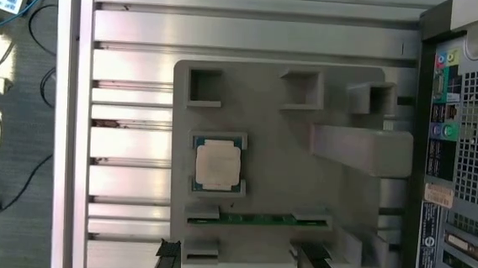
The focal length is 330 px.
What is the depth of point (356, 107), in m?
0.32
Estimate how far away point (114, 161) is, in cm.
34.6
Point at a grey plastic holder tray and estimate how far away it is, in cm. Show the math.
Position in the image: (269, 102)
Endpoints: (277, 261), (283, 65)
Size in pixels = √((283 − 277)² + (261 − 65)²) = 196 px
Physical size ≈ 20.4 cm
Distance from the camera = focal length × physical size ÷ size in pixels = 330 × 20.4 ÷ 196 = 34.3 cm
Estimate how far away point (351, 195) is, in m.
0.35
